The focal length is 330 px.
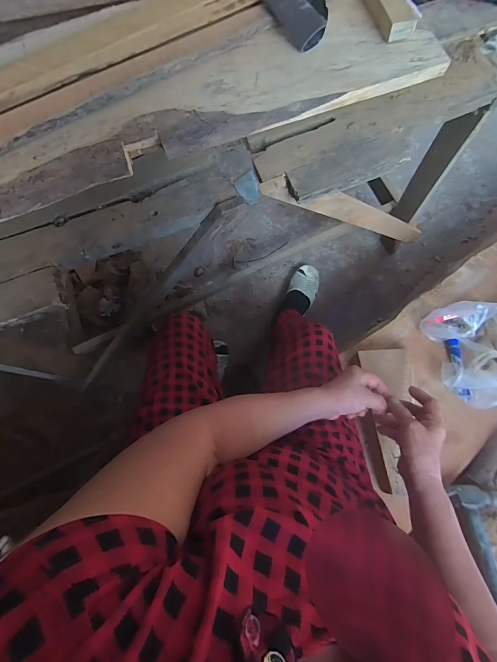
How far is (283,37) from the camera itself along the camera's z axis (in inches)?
16.90

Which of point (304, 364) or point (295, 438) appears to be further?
point (304, 364)

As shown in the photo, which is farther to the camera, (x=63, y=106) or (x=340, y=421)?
(x=340, y=421)

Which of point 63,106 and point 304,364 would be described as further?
point 304,364

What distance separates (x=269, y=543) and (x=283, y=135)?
0.527 metres

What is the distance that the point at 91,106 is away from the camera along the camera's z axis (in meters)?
0.407

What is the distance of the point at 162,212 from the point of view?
1.587 ft

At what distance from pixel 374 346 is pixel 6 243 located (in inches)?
26.79

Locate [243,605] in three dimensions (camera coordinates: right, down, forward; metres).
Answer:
(-0.003, 0.138, 0.183)

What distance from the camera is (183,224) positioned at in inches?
19.14

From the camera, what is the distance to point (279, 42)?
42.5 cm

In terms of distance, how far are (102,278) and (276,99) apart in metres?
0.845

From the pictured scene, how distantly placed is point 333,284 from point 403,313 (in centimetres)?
41.3

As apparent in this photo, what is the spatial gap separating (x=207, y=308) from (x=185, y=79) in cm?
73.7

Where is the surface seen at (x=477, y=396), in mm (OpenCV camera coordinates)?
(428, 118, 637)

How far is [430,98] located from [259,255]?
67.6 cm

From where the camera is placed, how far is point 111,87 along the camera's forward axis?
0.407 m

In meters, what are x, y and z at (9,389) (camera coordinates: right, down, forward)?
(-0.760, 0.179, 1.075)

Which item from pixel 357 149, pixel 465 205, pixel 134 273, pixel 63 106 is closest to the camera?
pixel 63 106

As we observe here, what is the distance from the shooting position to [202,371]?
0.579 metres

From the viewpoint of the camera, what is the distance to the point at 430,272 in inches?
42.75

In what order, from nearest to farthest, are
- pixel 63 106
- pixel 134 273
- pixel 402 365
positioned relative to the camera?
pixel 63 106 < pixel 402 365 < pixel 134 273

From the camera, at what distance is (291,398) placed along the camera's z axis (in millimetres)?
441
